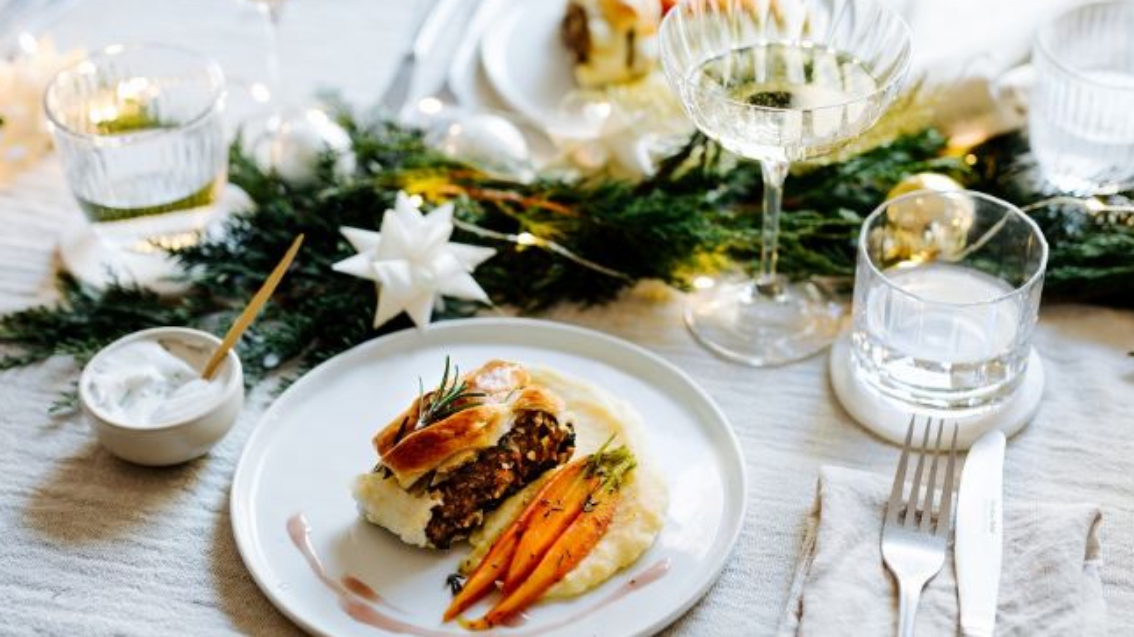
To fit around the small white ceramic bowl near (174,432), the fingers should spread 6.6 cm.
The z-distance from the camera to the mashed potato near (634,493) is 86.4 cm.
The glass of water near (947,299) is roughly 8.0 cm across.
